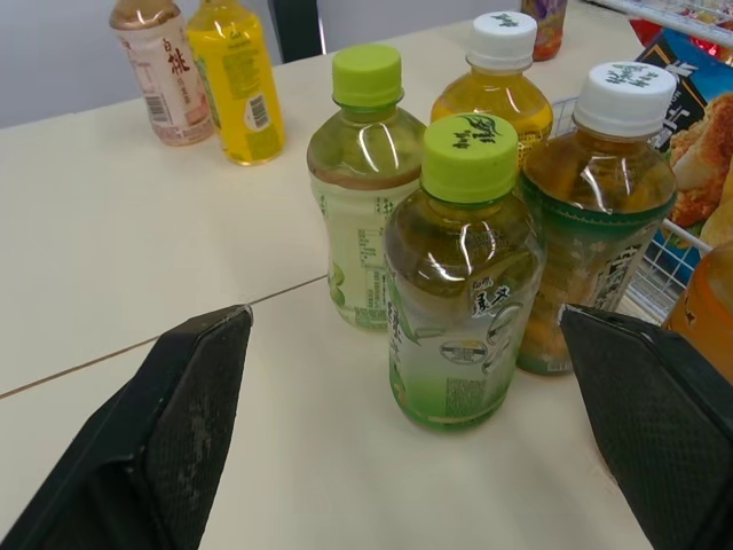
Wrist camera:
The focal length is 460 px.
[request] Would you mind estimating how wide the green-capped bottle located at (464, 275) is?
a: 2.3 inches b: 9.7 inches c: 4.7 inches d: 20.0 inches
[reply] a
